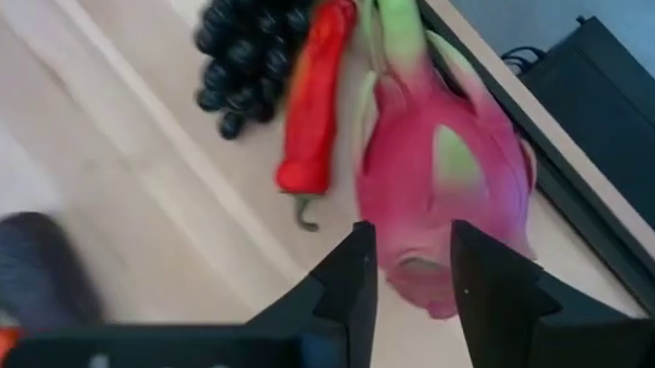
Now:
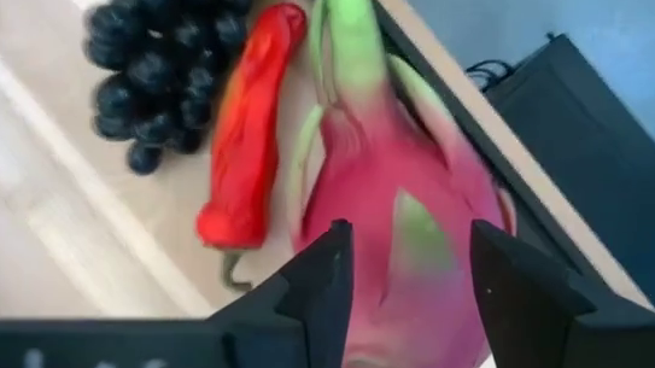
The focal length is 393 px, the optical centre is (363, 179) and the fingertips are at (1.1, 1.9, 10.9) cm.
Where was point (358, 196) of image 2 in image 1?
[406, 138]
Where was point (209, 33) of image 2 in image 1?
[282, 22]
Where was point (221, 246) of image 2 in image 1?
[294, 192]
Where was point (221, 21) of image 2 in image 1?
[290, 12]
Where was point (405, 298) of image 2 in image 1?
[447, 204]
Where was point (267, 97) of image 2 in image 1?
[328, 72]
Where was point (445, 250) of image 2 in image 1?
[476, 167]
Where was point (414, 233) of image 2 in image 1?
[450, 154]
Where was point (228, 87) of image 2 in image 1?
[297, 67]
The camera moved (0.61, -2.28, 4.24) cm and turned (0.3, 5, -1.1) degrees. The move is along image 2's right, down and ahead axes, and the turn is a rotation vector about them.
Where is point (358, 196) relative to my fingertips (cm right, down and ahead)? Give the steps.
In image 1: (406, 138)
Lens distortion: small
Without the rotation = (406, 138) rotated by (-0.3, -5, 1.1) degrees = (372, 141)
Shift in y = 141 − 196 = -55 px
Pixels from centre = 141 − 179 = -38 px
Depth = (focal length × move down − pixels from centre × move ahead) / shift = (393 × (-2.28) − (-38) × 4.24) / (-55) = (-896.04 − (-161.12)) / (-55) = -734.92 / (-55) = 13.4 cm
Right of the camera = (x − centre x) × depth / focal length = (358 − 363) × 13.4 / 393 = -0.2 cm
Down from the camera = (y − centre y) × depth / focal length = (196 − 179) × 13.4 / 393 = 0.6 cm
Offset = (right, down, depth) − fingertips = (-0.2, 0.6, 13.4) − (1.1, 1.9, 10.9) = (-1.3, -1.3, 2.5) cm
Between the fingers? no
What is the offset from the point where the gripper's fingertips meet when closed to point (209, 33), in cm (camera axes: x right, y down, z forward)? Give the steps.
In image 1: (282, 22)
Lens distortion: small
Without the rotation = (282, 22) rotated by (-0.3, -5, 1.1) degrees = (249, 19)
Shift in x = 249 − 209 = 40 px
Pixels from centre = 249 − 363 = -114 px
Depth = (focal length × move right − pixels from centre × move ahead) / shift = (393 × 0.61 − (-114) × 4.24) / 40 = (239.73 − (-483.36)) / 40 = 723.09 / 40 = 18.1 cm
Right of the camera = (x − centre x) × depth / focal length = (209 − 363) × 18.1 / 393 = -7.1 cm
Down from the camera = (y − centre y) × depth / focal length = (33 − 179) × 18.1 / 393 = -6.7 cm
Offset = (right, down, depth) − fingertips = (-7.1, -6.7, 18.1) − (1.1, 1.9, 10.9) = (-8.2, -8.6, 7.2) cm
Between the fingers? no
